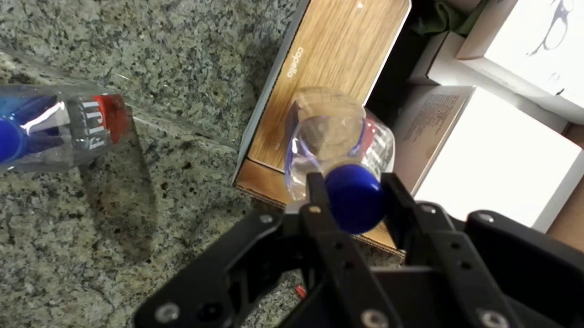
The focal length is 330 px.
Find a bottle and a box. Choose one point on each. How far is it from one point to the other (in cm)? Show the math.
Bottle: at (64, 122), depth ≈ 23.2 cm
Box: at (483, 160), depth ≈ 30.5 cm
Gap in the image plane ≈ 33.3 cm
Depth gap = 30.5 − 23.2 = 7.3 cm
Straight-line distance = √(gap in the image plane² + depth gap²) = √(33.3² + 7.3²) = 34.1 cm
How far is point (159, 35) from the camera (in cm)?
44.9
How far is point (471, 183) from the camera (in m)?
0.308
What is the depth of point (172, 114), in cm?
47.2
